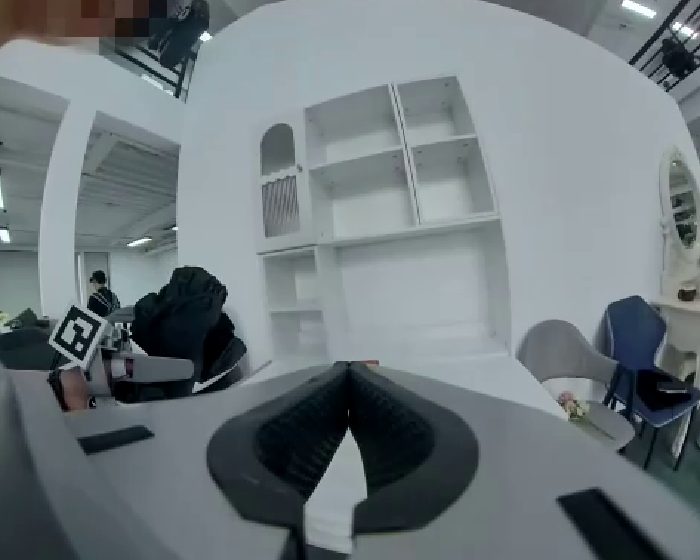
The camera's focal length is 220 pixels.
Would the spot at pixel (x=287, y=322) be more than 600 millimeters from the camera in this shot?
yes
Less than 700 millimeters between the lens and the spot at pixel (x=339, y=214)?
no
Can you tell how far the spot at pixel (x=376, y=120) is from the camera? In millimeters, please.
971 millimeters
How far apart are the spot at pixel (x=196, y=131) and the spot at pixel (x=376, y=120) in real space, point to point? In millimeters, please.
1545 millimeters
